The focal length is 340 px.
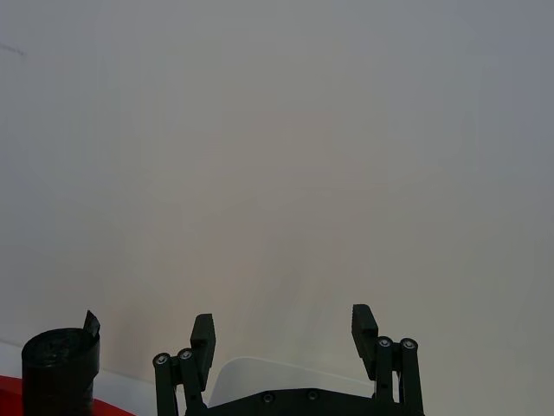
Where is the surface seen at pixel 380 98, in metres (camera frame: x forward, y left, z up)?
(0.273, -0.085, 0.088)

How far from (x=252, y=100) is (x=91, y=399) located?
271mm

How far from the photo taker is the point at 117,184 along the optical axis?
33.4 cm

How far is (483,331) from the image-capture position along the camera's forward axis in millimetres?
327

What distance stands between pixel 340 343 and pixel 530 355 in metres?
0.181

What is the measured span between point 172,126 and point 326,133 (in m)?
0.137

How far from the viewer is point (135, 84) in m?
0.299

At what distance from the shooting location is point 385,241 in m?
0.312

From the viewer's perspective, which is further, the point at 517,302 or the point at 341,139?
the point at 517,302

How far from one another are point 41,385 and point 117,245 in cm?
14.9

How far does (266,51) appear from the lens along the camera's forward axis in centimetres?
27.4

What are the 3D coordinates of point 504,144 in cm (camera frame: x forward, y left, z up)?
(26.9, -18.3, 5.1)

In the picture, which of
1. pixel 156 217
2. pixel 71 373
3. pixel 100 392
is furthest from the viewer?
pixel 100 392

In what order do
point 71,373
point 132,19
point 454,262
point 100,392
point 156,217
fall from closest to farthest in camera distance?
point 71,373 < point 132,19 < point 454,262 < point 156,217 < point 100,392

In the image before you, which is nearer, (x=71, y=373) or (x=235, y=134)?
(x=71, y=373)

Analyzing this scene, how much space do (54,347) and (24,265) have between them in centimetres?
19.3

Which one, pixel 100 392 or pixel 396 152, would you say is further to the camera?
pixel 100 392

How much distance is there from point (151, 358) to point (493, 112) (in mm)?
432

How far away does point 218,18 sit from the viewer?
271 millimetres

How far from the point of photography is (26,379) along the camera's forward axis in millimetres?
236

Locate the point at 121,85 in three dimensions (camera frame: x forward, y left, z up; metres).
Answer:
(0.301, 0.136, 0.109)

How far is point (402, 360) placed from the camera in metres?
0.126

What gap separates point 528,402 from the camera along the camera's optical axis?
13.58 inches
